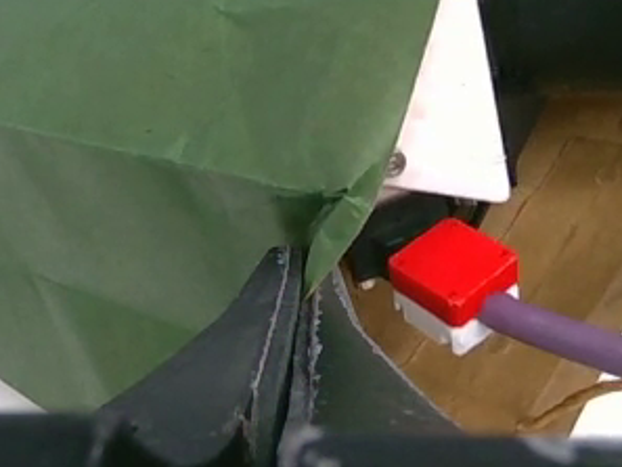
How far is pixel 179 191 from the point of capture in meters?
0.15

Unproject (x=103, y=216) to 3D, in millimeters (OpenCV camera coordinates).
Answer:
(-43, -4, 173)

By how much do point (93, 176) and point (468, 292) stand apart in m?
0.08

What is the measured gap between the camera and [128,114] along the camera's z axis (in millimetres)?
158

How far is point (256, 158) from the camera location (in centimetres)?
13.8

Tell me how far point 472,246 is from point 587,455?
12.8cm

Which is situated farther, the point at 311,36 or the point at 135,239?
the point at 135,239

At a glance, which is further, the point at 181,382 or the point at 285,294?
the point at 285,294

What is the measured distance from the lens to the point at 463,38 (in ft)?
0.49

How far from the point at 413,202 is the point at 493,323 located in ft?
0.09

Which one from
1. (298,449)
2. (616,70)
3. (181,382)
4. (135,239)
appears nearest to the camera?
(298,449)

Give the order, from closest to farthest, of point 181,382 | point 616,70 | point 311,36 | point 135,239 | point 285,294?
1. point 181,382
2. point 285,294
3. point 311,36
4. point 135,239
5. point 616,70

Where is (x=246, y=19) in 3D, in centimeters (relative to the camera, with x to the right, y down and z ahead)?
(-1.2, -4.0, 15.1)

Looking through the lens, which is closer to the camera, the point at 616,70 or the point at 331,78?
the point at 331,78

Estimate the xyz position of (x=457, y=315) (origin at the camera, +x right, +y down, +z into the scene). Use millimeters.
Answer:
(27, 15, 152)

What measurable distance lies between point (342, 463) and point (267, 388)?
0.06 meters

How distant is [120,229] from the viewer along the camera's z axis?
17.2 centimetres

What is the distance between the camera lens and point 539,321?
0.15 metres

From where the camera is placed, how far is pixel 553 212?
25.3cm

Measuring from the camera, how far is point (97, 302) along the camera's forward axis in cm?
19.6

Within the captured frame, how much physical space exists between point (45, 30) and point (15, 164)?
0.101 feet

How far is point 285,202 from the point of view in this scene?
0.13 metres
